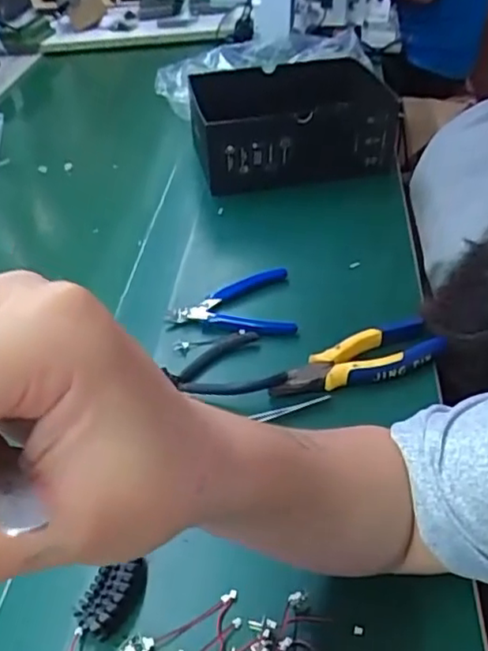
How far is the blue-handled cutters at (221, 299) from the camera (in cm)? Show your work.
Edges: (170, 318), (297, 331)
Real span ~ 12.5 cm
Span in the image = sqrt((297 - 170)**2 + (331 - 318)**2) = 128 px
Focal length ~ 630 px
Distance from the camera = focal length * real span / span in the image = 630 * 12.5 / 128 = 61.5 cm
